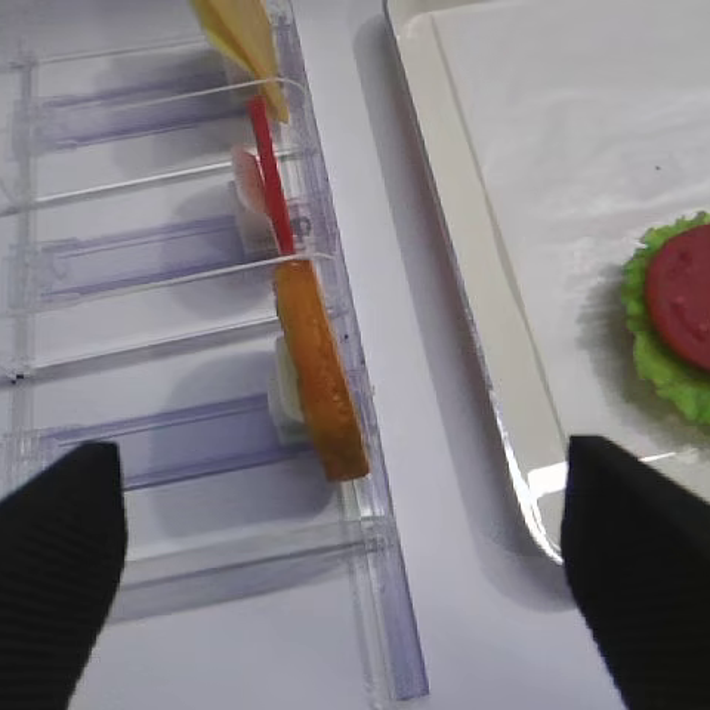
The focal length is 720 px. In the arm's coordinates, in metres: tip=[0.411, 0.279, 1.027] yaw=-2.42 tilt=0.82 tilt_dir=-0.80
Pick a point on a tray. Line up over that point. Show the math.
Tray: at (571, 139)
Where the gripper would land: (365, 597)
Error right in the picture ≈ 0.125 m
Error up in the picture ≈ 0.245 m
Picture right, in the arm's axes = (cos(yaw), sin(yaw)) = (cos(-2.42), sin(-2.42)) = (-0.751, -0.661)
Picture up, in the arm's axes = (-sin(yaw), cos(yaw)) = (0.661, -0.751)
Move = error right × picture right + error up × picture up = 0.125 × (-0.751, -0.661) + 0.245 × (0.661, -0.751) = (0.068, -0.267) m
New position = tip + move = (0.411, 0.279) + (0.068, -0.267) = (0.479, 0.012) m
Distance to move = √(0.068² + (-0.267)²) = 0.276 m
Lined up before the move (within 0.02 m)? 0.276 ≥ 0.02, so no
